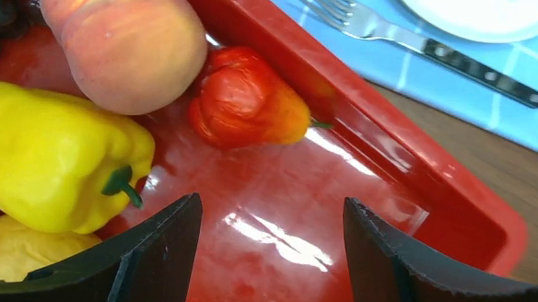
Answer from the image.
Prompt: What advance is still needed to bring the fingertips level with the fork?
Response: 15.8 centimeters from the fingertips.

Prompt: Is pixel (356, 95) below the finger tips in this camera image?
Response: No.

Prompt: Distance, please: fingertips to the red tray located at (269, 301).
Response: That's about 14.9 centimeters.

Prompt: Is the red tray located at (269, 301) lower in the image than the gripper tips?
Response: Yes.

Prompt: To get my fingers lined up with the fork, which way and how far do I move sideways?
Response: That's 4.0 centimeters to the right.

